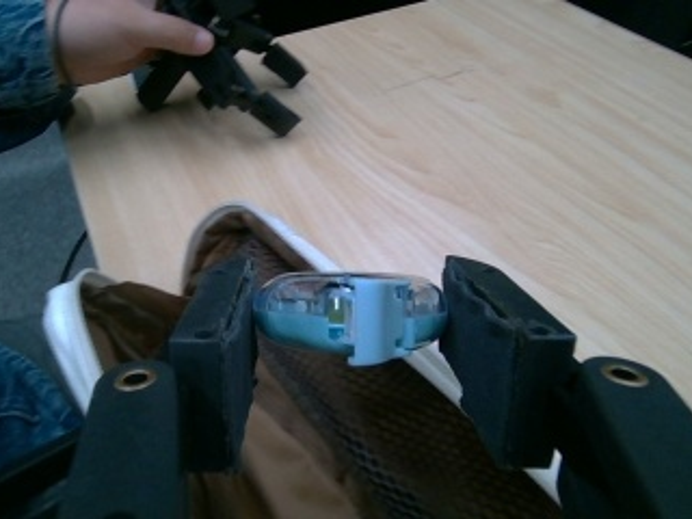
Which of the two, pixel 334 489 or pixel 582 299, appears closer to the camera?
pixel 334 489

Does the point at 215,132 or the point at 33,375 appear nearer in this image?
the point at 33,375

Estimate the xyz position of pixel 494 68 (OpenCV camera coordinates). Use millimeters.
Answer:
(149, -195, 489)

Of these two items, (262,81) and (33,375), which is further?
(262,81)

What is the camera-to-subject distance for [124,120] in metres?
0.409

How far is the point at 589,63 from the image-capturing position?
501mm

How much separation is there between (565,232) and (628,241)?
4.1 cm

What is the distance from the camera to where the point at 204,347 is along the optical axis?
0.068 metres

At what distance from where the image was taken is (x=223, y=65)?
0.350m

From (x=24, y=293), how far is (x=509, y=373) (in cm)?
123.8

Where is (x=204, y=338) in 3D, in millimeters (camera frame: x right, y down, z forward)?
(-22, 12, 70)

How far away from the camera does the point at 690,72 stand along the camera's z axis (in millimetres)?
495

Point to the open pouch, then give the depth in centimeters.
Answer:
(120, 314), 19.5 centimeters

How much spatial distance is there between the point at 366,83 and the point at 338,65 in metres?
0.042

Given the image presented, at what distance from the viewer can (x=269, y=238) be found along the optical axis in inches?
7.58

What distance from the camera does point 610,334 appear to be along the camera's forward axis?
0.952 feet

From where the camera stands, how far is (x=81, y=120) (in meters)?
0.407

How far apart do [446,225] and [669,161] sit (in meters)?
0.207

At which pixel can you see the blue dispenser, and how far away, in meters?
(349, 314), 0.082 meters
